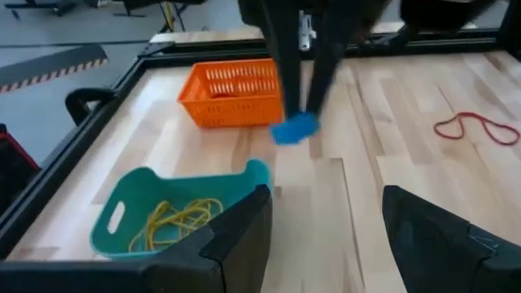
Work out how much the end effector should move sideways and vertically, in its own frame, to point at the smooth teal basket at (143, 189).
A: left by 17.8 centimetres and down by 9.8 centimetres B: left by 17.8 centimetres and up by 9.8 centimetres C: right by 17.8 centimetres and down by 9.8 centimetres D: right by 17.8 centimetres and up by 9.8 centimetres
A

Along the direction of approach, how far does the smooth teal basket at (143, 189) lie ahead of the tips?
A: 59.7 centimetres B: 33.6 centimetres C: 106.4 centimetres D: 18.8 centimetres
D

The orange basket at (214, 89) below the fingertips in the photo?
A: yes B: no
B

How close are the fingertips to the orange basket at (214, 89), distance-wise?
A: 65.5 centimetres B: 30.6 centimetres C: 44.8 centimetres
C

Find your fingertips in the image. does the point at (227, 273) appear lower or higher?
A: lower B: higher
A

